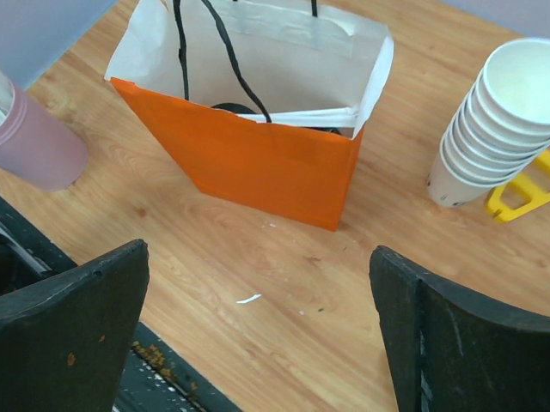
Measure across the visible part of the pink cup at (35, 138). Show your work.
Real span ≈ 9.5 cm
Endpoints: (9, 170), (53, 117)
Span in pixels = √((53 - 9)² + (170 - 117)²) = 69 px
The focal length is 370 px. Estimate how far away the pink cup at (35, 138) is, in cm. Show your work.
Depth = focal length · real span / span in pixels = 370 · 9.5 / 69 = 50.9 cm
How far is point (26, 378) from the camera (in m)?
0.076
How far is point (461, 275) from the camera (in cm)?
47.6
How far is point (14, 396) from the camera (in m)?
0.073
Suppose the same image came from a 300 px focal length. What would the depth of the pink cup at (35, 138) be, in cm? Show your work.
Depth = focal length · real span / span in pixels = 300 · 9.5 / 69 = 41.3 cm
